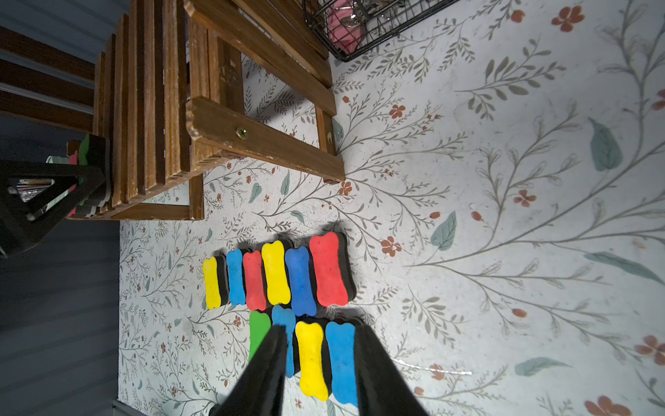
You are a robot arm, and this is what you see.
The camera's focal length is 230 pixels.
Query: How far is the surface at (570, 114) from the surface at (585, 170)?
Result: 39 mm
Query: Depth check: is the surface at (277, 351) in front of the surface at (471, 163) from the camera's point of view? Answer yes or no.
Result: Yes
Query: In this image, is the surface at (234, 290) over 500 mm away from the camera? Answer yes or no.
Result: No
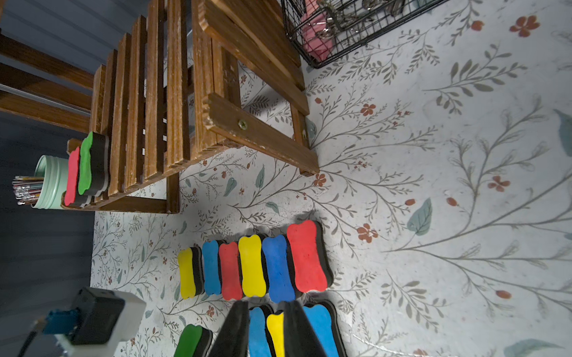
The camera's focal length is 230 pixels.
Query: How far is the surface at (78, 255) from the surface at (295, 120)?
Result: 732 mm
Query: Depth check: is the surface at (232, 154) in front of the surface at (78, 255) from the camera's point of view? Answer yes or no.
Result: Yes
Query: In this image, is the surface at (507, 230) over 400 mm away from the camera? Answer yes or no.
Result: No
